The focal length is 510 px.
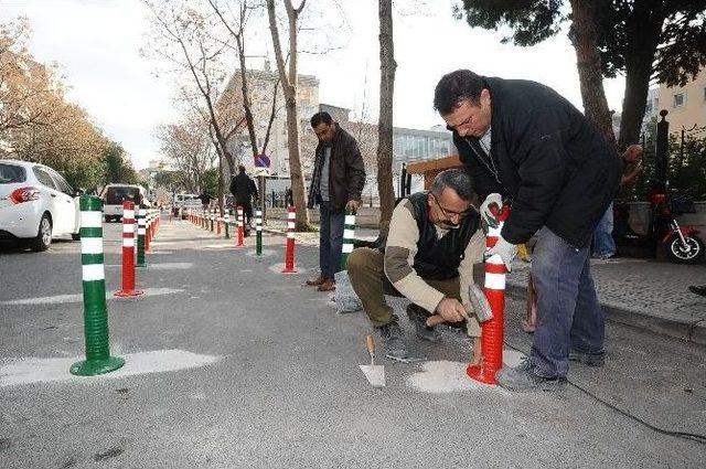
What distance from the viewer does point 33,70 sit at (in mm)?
29234

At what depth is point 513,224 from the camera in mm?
2719

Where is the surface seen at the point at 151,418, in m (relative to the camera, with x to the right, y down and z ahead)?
(-0.99, 0.90, 2.48)

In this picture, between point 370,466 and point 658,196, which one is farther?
point 658,196

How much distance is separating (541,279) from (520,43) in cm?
1423

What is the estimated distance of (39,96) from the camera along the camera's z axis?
2920 cm

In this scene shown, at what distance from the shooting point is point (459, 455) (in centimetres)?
217

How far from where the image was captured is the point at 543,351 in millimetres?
2941

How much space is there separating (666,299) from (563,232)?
3.14m

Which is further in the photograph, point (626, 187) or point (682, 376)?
point (626, 187)

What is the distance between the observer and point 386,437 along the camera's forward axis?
232 centimetres

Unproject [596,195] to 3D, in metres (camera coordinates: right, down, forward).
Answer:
(1.33, -0.21, 2.77)

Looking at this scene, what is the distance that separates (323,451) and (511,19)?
1548cm

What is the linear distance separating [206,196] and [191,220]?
3320mm

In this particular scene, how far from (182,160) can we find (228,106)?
32.3m

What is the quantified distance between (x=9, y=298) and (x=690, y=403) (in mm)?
6126

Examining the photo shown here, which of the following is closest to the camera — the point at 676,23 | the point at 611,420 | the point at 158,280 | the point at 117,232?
the point at 611,420

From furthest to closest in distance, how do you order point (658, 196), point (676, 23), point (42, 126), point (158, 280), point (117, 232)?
1. point (42, 126)
2. point (117, 232)
3. point (676, 23)
4. point (658, 196)
5. point (158, 280)

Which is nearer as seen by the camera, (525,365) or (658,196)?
(525,365)

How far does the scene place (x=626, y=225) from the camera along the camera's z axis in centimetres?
919

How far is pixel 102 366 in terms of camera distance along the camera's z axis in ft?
10.2

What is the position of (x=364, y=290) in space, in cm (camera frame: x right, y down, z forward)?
(8, 41, 366)

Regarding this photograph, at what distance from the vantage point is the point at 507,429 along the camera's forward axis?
7.96ft
